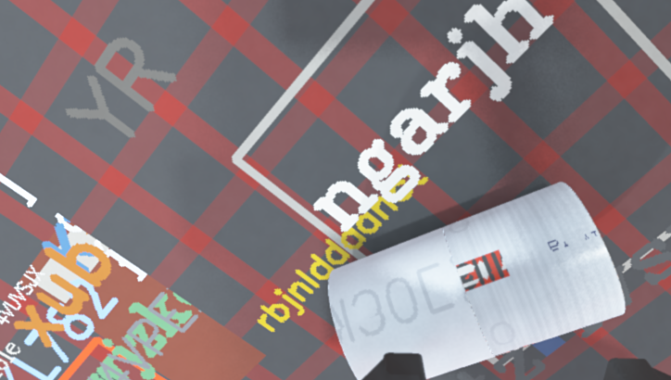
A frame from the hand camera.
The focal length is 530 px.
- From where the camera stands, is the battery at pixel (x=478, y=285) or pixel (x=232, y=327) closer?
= battery at pixel (x=478, y=285)
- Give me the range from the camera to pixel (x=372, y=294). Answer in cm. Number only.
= 12.1
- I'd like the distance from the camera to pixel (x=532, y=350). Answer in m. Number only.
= 0.156
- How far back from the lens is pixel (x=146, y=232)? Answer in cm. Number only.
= 14.7
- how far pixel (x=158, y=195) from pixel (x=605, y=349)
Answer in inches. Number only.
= 5.3
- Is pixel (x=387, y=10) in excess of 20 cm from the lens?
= no
